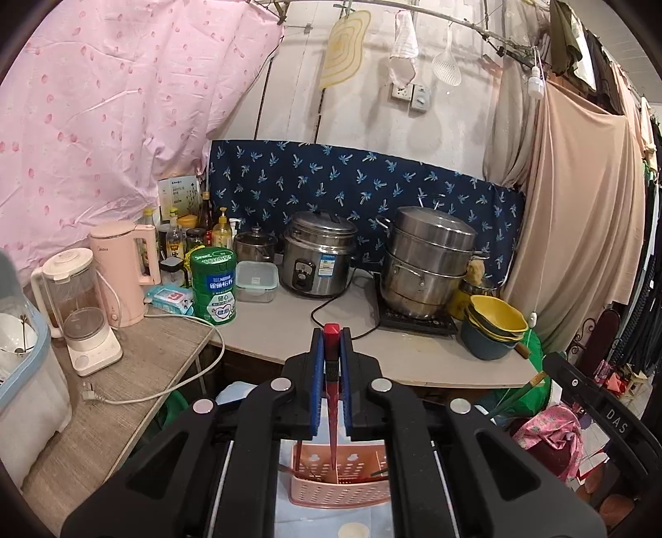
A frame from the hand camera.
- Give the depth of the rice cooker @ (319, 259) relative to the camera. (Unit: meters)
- approx. 0.804 m
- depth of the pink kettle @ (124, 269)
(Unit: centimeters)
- approx. 45.5 cm
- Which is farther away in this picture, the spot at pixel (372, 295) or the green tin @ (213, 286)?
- the spot at pixel (372, 295)
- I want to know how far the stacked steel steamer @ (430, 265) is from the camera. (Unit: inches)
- approx. 27.3 in
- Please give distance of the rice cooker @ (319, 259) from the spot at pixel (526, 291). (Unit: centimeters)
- approx. 92.1 cm
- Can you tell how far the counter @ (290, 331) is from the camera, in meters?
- approx. 0.686 m
